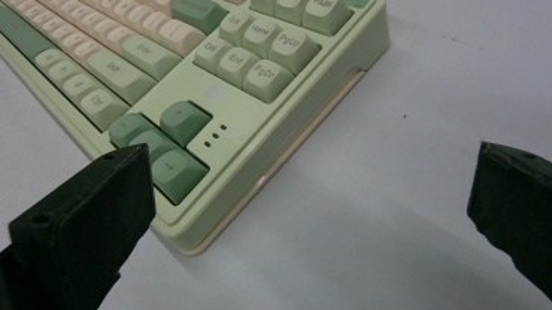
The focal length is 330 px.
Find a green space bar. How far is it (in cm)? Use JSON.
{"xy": [18, 30], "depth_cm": 23.4}
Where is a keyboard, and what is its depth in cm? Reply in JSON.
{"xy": [184, 54], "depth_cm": 17.6}
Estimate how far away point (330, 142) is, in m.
0.15
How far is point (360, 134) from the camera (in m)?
0.15
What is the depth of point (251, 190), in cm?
14.2
